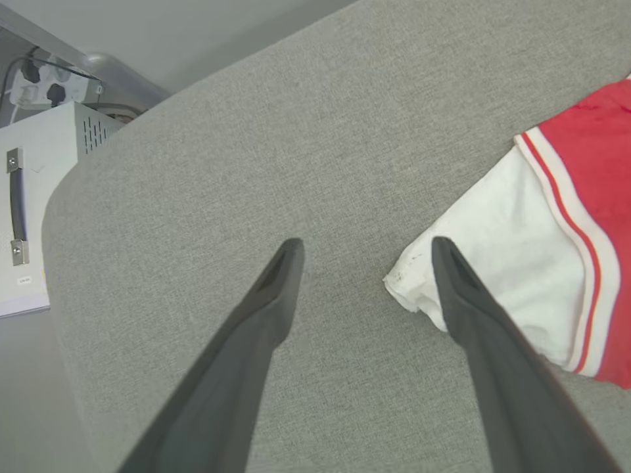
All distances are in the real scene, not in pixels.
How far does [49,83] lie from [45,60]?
0.198 ft

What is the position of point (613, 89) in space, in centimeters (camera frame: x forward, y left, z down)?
(17.4, -18.9, -9.4)

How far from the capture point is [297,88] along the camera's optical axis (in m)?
0.245

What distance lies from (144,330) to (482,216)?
264mm

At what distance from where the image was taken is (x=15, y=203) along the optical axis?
578mm

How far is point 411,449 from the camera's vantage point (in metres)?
0.203

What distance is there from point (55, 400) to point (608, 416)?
99.9cm

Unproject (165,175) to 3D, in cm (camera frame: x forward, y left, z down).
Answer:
(27.1, 12.0, -5.0)

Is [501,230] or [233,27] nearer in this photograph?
[501,230]

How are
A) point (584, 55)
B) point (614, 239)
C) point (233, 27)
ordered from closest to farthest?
1. point (614, 239)
2. point (584, 55)
3. point (233, 27)

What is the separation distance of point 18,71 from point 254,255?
37.98 inches

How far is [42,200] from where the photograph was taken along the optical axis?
0.569 m

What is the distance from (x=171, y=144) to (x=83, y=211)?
10.6 centimetres

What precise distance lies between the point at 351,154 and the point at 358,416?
6.99 inches

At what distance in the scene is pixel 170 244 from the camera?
0.860 ft

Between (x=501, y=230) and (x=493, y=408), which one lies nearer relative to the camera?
(x=493, y=408)

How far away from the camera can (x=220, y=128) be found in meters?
0.261

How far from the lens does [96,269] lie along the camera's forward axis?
0.947ft

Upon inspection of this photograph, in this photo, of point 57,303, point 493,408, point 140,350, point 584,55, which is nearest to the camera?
point 493,408

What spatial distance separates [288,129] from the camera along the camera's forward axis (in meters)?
0.241

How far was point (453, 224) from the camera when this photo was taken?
19.6 centimetres

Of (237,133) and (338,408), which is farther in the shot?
(237,133)

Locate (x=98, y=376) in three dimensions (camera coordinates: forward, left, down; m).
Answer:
(0.284, 0.179, 0.116)
